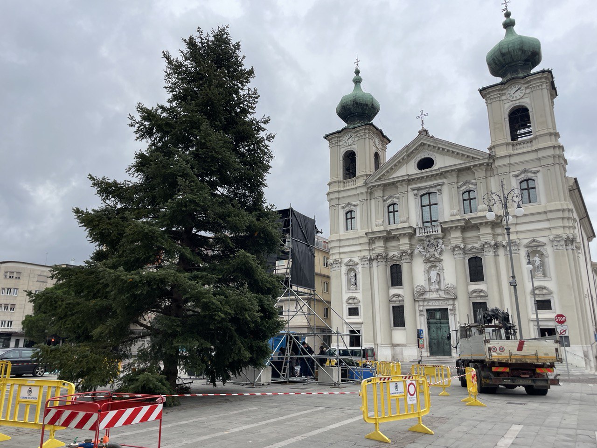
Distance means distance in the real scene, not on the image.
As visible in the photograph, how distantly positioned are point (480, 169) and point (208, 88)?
24641 millimetres

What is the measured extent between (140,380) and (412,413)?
249 inches

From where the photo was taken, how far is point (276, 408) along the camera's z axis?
11.1 meters

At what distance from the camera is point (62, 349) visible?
34.6 feet

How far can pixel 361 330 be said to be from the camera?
32969 millimetres

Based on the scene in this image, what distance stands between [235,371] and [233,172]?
6178 mm

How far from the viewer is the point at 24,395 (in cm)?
730

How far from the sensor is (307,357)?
19.0 metres

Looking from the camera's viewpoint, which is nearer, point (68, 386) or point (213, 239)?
point (68, 386)

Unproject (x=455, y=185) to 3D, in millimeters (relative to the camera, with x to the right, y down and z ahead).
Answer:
(12065, -2913, 33188)

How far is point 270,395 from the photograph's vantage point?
14297 mm

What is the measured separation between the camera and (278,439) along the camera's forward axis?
7.26 metres

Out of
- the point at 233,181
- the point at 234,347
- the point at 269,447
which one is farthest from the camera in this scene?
the point at 233,181

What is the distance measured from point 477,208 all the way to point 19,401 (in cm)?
3106

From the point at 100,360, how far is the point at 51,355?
110cm

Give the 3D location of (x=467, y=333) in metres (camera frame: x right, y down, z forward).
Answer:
(7.15, 4.64, 18.36)

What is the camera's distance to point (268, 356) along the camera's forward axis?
13281 mm

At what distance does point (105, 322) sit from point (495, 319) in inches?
586

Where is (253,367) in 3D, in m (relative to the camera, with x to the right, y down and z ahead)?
(-1.42, 4.51, 13.65)

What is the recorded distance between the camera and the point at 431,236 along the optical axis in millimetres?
33000

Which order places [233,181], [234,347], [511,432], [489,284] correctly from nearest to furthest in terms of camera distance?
[511,432]
[234,347]
[233,181]
[489,284]

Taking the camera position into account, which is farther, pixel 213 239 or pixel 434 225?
pixel 434 225
